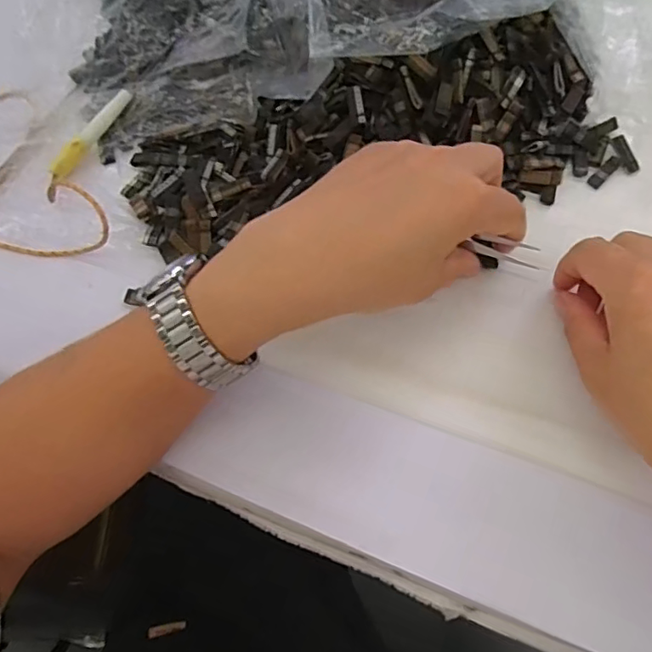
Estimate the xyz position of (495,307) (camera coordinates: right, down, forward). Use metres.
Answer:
(0.110, -0.012, 0.347)

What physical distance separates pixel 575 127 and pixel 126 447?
35.4 cm

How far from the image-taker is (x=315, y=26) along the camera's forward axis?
347 mm

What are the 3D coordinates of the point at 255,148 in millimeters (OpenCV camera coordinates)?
(-47, -124, 401)

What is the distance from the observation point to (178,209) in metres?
0.39

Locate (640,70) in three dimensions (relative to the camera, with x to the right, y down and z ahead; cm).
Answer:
(23.1, -18.7, 38.6)

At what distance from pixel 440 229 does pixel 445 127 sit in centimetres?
13.5

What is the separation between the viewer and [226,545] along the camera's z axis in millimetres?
468

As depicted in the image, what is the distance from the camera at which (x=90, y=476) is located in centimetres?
31.0

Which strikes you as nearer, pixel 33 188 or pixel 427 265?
pixel 427 265

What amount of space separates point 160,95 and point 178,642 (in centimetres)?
41.9

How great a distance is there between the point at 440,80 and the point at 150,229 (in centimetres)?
22.0

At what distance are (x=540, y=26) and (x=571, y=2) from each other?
29mm

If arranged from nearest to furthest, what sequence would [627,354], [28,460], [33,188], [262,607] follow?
[627,354]
[28,460]
[33,188]
[262,607]

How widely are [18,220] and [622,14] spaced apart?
1.462ft

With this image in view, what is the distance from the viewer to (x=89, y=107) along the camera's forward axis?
45.4 cm

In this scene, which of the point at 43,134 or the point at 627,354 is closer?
the point at 627,354

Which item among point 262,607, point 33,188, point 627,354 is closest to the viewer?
point 627,354

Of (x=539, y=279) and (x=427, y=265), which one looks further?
(x=539, y=279)

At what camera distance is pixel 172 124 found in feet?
1.41

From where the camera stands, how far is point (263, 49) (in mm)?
422

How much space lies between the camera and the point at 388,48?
344mm

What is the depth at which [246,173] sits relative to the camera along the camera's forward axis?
398 millimetres
